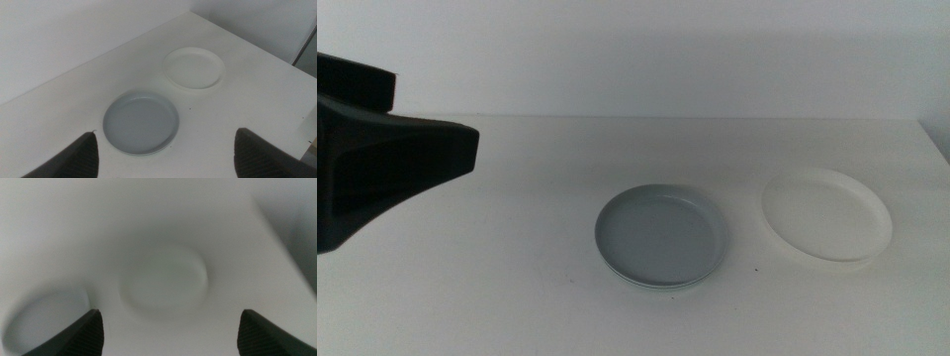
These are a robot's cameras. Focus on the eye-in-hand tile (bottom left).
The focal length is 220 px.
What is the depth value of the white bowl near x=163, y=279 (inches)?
Around 19.5 in.
